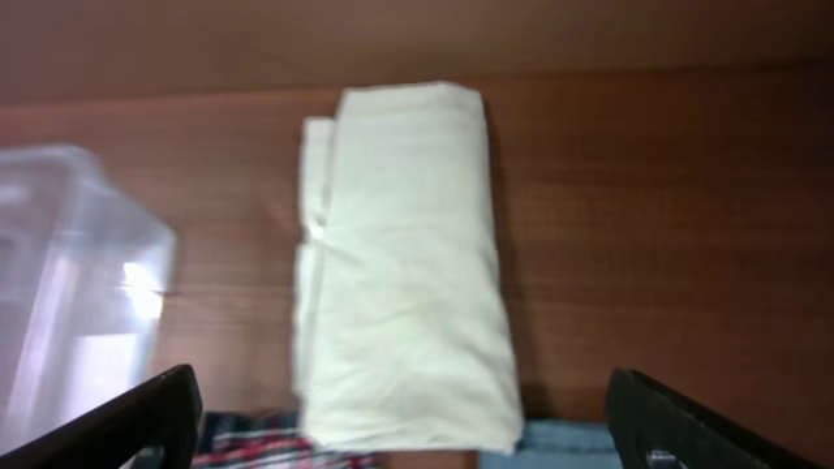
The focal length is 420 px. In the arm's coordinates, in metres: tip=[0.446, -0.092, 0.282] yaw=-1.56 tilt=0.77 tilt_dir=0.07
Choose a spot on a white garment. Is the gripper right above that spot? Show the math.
White garment: pixel (407, 386)
Where the gripper would land: (430, 385)
Offset right in the picture ≈ -0.018 m
Offset up in the picture ≈ -0.001 m
Picture right, in the arm's axes = (cos(yaw), sin(yaw)) = (cos(-1.56), sin(-1.56)) = (0.011, -1.000)
Picture up, in the arm's axes = (-sin(yaw), cos(yaw)) = (1.000, 0.011)
Move = offset right × picture right + offset up × picture up = -0.018 × (0.011, -1.000) + (-0.001) × (1.000, 0.011) = (-0.001, 0.018) m
Goal = tip + move = (0.446, -0.092) + (-0.001, 0.018) = (0.445, -0.074) m
Distance to move = √((-0.001)² + 0.018²) = 0.018 m
Lined up (within 0.02 m)? 0.018 < 0.02, so yes
